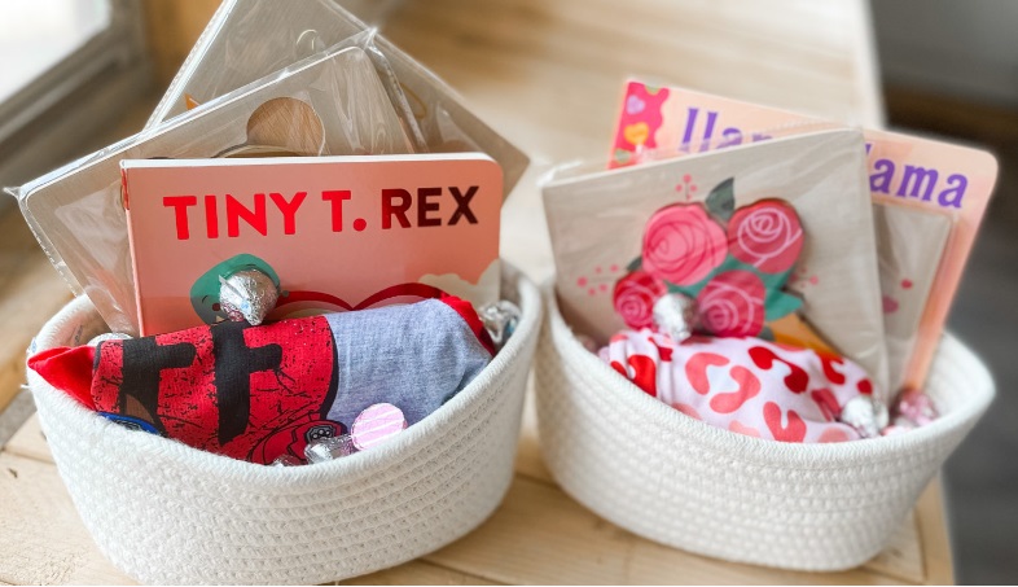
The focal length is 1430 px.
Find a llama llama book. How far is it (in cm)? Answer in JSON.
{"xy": [898, 189], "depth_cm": 67.4}
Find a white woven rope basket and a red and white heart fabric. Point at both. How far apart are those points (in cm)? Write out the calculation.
White woven rope basket: pixel (737, 469), depth ~ 62.7 cm
Red and white heart fabric: pixel (744, 382), depth ~ 64.1 cm
Difference in the image plane ~ 3.8 cm
Depth difference = 64.1 - 62.7 = 1.4 cm
Straight-line distance = sqrt(difference in the image plane**2 + depth difference**2) = sqrt(3.8**2 + 1.4**2) = 4.0 cm
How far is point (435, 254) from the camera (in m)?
0.635
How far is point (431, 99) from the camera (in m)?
0.642
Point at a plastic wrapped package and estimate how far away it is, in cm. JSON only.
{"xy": [214, 128], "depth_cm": 59.8}
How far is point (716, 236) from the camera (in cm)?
66.7
